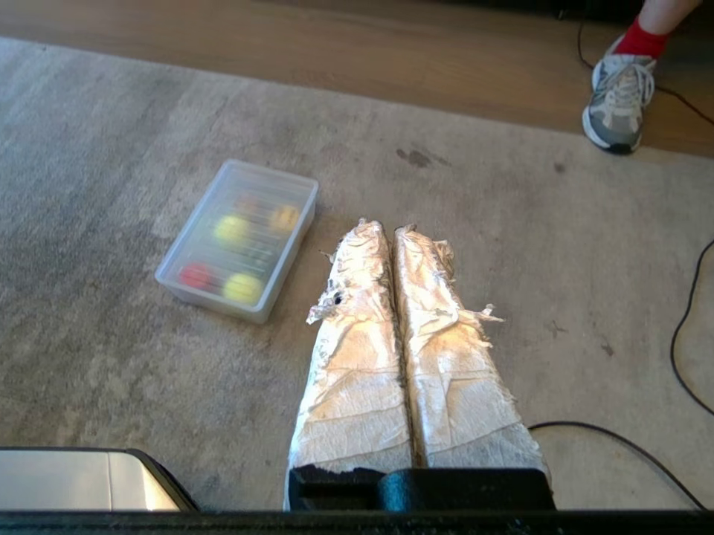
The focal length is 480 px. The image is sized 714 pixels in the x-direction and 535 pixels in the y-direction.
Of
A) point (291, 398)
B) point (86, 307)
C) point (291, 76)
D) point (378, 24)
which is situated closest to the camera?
point (291, 398)

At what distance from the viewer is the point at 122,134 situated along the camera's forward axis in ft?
3.293

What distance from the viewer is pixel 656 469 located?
67.1 centimetres

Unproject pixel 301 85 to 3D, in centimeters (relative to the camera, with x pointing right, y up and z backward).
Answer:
(-12.8, 41.4, -109.1)

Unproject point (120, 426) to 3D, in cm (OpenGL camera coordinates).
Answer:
(-34.7, -23.4, -69.2)

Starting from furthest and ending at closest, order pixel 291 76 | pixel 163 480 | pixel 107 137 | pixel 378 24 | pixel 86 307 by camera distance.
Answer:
pixel 378 24 > pixel 291 76 > pixel 107 137 > pixel 86 307 > pixel 163 480

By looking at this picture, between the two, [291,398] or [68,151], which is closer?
[291,398]

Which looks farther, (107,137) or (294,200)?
(107,137)

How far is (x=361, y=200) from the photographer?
2.985 ft

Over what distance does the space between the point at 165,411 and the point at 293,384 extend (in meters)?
0.192

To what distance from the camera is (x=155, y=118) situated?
103.0 centimetres

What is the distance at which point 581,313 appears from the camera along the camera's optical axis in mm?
788

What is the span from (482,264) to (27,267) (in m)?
0.799

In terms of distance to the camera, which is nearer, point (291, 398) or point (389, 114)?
point (291, 398)

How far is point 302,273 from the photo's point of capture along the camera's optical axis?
826 mm

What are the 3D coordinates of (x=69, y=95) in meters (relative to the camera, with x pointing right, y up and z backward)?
(-0.657, 0.393, -1.075)

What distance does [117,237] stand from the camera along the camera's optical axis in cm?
86.2

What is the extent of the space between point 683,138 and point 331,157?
0.737 metres

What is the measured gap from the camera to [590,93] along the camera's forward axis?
3.525 ft

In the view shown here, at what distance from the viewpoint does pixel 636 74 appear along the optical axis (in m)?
0.961

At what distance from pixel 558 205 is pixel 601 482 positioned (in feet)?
1.581

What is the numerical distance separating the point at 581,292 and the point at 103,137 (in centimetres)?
98.5

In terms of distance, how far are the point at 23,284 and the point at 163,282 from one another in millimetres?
296
